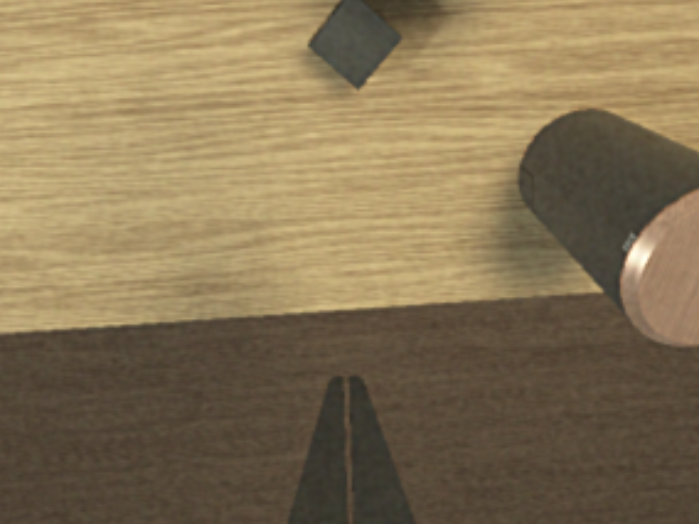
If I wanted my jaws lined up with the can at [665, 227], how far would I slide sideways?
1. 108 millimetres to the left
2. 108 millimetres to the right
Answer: 2. 108 millimetres to the right
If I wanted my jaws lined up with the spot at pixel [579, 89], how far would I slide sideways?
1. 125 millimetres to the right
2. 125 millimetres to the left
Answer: 1. 125 millimetres to the right
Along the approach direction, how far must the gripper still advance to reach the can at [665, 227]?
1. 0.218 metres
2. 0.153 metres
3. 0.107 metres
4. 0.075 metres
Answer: 4. 0.075 metres
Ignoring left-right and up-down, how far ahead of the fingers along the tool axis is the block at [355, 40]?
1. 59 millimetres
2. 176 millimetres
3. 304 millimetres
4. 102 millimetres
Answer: 2. 176 millimetres
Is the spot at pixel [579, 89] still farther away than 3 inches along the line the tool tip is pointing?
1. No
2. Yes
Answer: 2. Yes
